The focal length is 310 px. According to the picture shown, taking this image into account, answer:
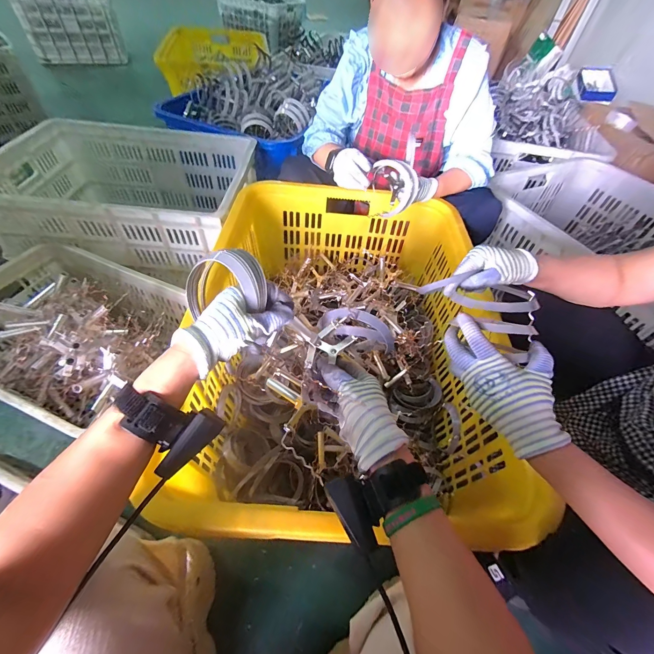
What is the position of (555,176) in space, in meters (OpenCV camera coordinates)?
(0.885, -0.585, 1.211)

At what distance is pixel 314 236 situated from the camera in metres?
0.998

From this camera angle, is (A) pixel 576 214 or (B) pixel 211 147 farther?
(A) pixel 576 214

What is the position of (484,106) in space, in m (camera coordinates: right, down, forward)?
(0.415, -0.580, 0.822)

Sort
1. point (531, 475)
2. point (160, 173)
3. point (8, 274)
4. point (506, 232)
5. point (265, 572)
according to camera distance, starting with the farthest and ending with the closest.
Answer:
point (160, 173) > point (506, 232) > point (8, 274) > point (265, 572) > point (531, 475)

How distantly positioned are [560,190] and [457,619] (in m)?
1.565

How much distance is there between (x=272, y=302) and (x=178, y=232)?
586mm

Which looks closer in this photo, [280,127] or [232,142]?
[232,142]

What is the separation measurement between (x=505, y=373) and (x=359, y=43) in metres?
0.929

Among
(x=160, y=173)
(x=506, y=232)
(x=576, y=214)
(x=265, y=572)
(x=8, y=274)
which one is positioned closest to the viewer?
(x=265, y=572)

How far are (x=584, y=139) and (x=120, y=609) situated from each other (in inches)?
76.83

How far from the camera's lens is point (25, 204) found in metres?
0.774

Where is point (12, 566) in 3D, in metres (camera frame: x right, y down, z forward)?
(-0.216, 0.164, 0.213)

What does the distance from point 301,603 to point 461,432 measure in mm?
484

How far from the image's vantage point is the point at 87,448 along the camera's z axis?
0.842 ft

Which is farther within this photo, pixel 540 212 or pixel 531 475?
pixel 540 212

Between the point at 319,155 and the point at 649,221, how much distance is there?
1.218 m

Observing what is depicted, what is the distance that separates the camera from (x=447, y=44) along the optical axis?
791mm

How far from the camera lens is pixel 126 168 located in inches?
45.08

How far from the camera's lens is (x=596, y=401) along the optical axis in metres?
0.606

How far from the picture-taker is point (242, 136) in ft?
3.557

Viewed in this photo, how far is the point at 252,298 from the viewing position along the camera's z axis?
348 mm

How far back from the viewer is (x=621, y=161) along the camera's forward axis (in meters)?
1.402
